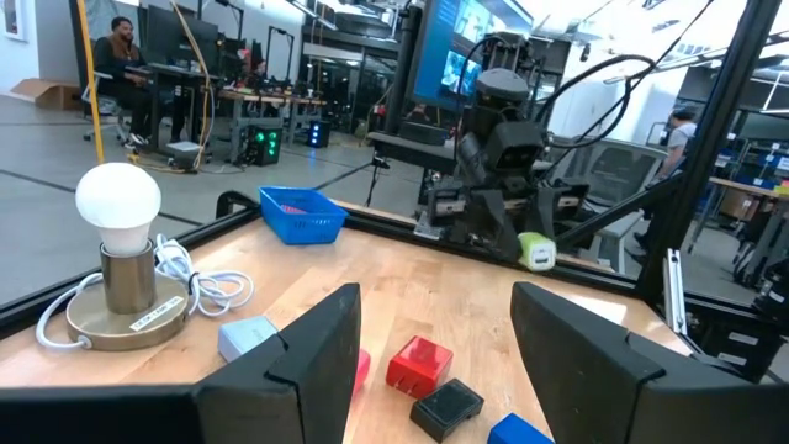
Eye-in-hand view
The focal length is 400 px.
find the forward offset of the charger from the fingertips along the tool axis
Reply in plain English.
To be level with the charger, the gripper must still advance 0.250 m.
The gripper must shift which way to line up with the charger, left or right? Reply in plain English.
The charger is positioned to the gripper's right.
